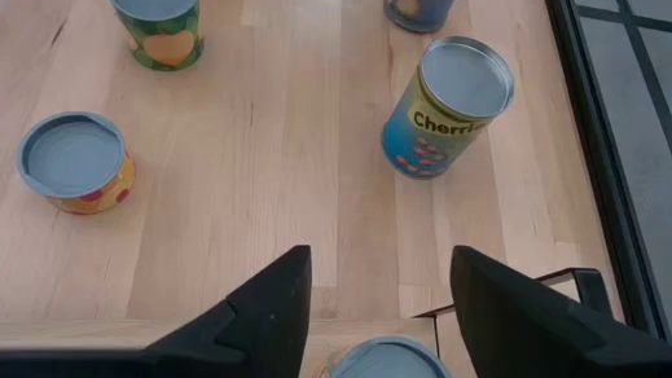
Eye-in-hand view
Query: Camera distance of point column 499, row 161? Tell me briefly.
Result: Roughly 15.0 in from the viewpoint.
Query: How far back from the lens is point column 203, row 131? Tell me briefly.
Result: Around 13.3 in.
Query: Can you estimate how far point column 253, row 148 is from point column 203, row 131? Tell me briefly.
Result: Best guess: 1.6 in.
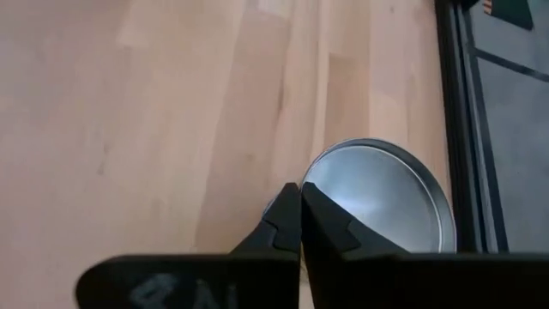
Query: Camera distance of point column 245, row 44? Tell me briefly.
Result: Roughly 10.2 in from the viewpoint.
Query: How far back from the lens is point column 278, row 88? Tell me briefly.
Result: Around 10.0 in.
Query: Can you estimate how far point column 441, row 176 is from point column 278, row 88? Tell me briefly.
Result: Best guess: 7.4 in.
